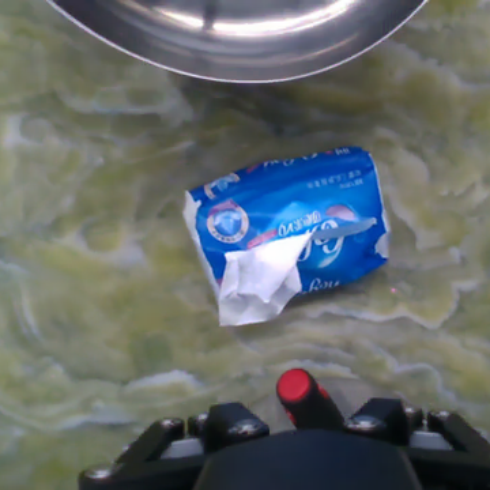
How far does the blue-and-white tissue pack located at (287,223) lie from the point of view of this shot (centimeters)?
About 45.6 centimeters

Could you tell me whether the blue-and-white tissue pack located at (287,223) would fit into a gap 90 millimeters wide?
No

